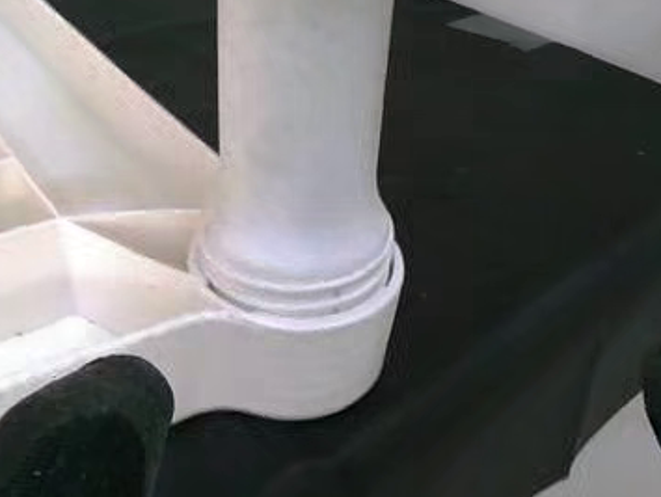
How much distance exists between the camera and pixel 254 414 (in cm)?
20.1

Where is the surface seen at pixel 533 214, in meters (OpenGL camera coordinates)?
(0.083, 0.014, -0.306)

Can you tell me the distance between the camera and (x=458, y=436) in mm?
240

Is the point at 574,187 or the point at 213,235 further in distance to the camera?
the point at 574,187

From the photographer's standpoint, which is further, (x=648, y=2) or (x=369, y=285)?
(x=648, y=2)

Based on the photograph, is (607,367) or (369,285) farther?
(607,367)

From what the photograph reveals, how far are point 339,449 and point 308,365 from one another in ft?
0.097

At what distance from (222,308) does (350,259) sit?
1.30 inches

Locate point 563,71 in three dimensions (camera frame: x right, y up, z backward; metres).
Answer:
(0.134, 0.102, -0.435)

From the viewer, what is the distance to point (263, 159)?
0.174m

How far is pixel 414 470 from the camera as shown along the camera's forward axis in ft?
0.743

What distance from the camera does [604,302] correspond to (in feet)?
0.961

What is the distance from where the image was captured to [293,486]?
19.3 centimetres

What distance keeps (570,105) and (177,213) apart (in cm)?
26.0

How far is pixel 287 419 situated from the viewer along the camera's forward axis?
0.668 ft

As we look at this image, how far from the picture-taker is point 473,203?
0.308 m

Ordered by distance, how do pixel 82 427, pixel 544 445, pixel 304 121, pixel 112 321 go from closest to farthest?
pixel 82 427, pixel 304 121, pixel 112 321, pixel 544 445

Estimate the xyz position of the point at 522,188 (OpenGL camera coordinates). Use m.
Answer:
(0.082, 0.025, -0.322)

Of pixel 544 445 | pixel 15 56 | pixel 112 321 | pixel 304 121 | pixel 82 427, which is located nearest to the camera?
pixel 82 427

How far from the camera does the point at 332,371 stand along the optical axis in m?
0.194

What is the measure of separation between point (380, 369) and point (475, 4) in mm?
344

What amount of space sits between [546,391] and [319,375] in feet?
0.388

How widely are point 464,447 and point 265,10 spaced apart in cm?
15.4
